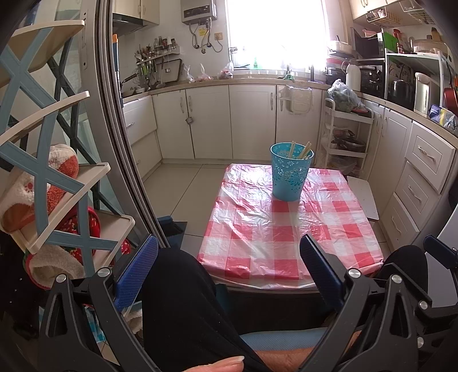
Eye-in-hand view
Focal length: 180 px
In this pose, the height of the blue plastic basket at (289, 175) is 14.9 centimetres.
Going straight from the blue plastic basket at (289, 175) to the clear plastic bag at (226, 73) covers 138.2 centimetres.
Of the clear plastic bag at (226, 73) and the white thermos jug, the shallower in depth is the white thermos jug.
